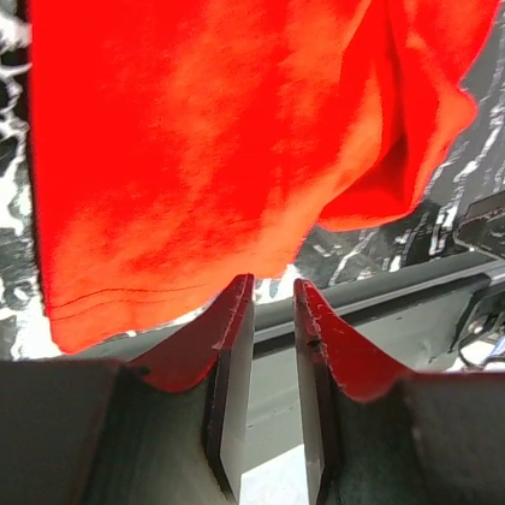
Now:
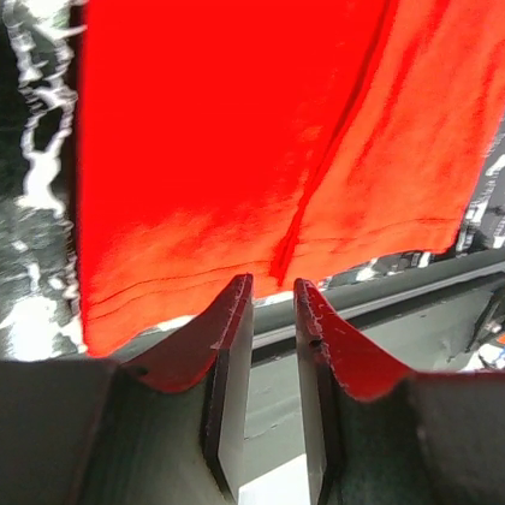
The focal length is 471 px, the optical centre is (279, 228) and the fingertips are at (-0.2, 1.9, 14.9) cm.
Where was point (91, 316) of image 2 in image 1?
[55, 317]
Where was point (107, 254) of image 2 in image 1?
[67, 262]
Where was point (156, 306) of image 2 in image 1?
[126, 312]
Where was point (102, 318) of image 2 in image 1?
[67, 319]
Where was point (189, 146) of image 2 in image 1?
[145, 166]
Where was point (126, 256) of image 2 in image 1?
[87, 265]
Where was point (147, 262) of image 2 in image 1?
[109, 271]
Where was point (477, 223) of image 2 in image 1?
[449, 227]
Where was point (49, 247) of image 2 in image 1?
[12, 262]
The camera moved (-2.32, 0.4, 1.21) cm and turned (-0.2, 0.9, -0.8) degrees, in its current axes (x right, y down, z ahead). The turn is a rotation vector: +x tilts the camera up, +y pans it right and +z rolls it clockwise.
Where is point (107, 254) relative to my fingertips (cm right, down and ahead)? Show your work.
Match in image 1: (67, 262)
Lens distortion: small
Corrected for the turn = (67, 262) rotated by (0.2, -0.9, 0.8) degrees = (58, 258)
Shift in x = 58 - 107 = -49 px
Pixels from centre = 58 - 279 = -221 px
Depth = (focal length * move right - pixels from centre * move ahead) / shift = (471 * (-2.32) - (-221) * 1.21) / (-49) = (-1092.72 - (-267.41)) / (-49) = -825.31 / (-49) = 16.8 cm
Right of the camera = (x - centre x) * depth / focal length = (107 - 279) * 16.8 / 471 = -6.1 cm
Down from the camera = (y - centre y) * depth / focal length = (254 - 228) * 16.8 / 471 = 0.9 cm
Offset = (right, down, depth) - fingertips = (-6.1, 0.9, 16.8) - (-0.2, 1.9, 14.9) = (-5.9, -1.0, 1.9) cm
Between the fingers? no
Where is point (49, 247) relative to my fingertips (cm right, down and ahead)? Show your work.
Match in image 1: (12, 262)
Lens distortion: small
Corrected for the turn = (12, 262) rotated by (0.2, -0.9, 0.8) degrees = (2, 257)
Shift in x = 2 - 49 = -47 px
Pixels from centre = 2 - 279 = -277 px
Depth = (focal length * move right - pixels from centre * move ahead) / shift = (471 * (-2.32) - (-277) * 1.21) / (-47) = (-1092.72 - (-335.17)) / (-47) = -757.55 / (-47) = 16.1 cm
Right of the camera = (x - centre x) * depth / focal length = (49 - 279) * 16.1 / 471 = -7.9 cm
Down from the camera = (y - centre y) * depth / focal length = (247 - 228) * 16.1 / 471 = 0.6 cm
Offset = (right, down, depth) - fingertips = (-7.9, 0.6, 16.1) - (-0.2, 1.9, 14.9) = (-7.7, -1.3, 1.2) cm
Between the fingers? no
